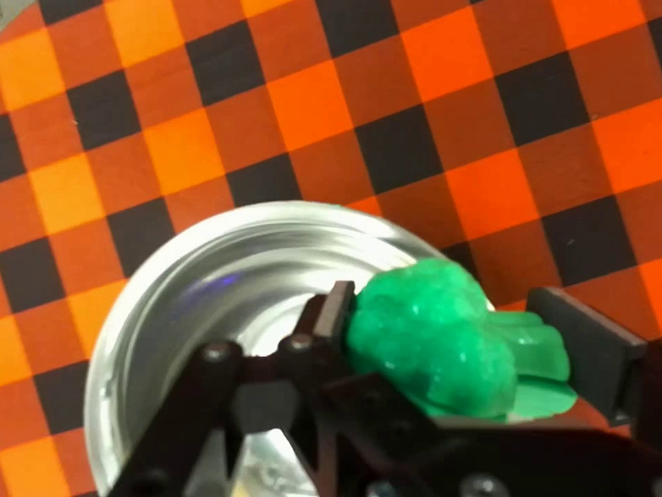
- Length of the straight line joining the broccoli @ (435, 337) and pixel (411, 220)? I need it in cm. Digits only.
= 16.3
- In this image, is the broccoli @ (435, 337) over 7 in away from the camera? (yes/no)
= no
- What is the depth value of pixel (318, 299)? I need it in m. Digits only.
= 0.149
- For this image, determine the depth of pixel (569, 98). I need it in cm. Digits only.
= 27.8
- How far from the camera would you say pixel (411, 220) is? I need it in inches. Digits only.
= 11.6
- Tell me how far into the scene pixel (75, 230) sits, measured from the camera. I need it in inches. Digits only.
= 13.0
